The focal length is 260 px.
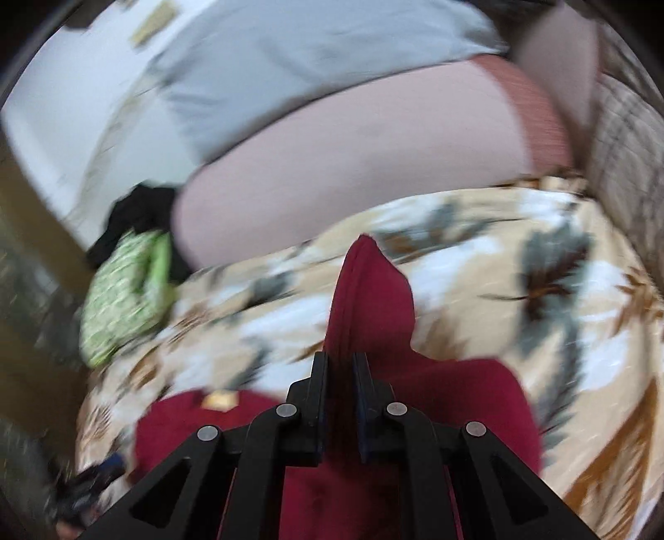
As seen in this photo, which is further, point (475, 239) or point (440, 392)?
point (475, 239)

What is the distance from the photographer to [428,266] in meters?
0.250

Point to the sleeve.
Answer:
(369, 299)

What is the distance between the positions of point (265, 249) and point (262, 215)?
5.8cm

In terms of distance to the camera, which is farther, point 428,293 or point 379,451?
point 428,293

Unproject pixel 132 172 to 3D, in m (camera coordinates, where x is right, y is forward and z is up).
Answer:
(-0.694, 0.602, 0.422)

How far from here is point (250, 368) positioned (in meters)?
0.311

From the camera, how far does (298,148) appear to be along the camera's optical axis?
33.1 cm

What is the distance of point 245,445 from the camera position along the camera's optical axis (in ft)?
0.201

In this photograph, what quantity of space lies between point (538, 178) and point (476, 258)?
169 millimetres

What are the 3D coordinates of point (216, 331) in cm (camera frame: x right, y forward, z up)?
(-17.2, 34.8, -5.4)

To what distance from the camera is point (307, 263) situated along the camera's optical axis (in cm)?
36.1

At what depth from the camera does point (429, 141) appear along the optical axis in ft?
0.862

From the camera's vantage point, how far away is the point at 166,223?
46.9 cm

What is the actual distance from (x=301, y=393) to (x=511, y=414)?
106 mm

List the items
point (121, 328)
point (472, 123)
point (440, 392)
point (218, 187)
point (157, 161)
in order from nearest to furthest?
1. point (440, 392)
2. point (472, 123)
3. point (218, 187)
4. point (121, 328)
5. point (157, 161)

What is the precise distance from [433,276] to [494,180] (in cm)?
16.4

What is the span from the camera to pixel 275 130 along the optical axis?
35.9 cm
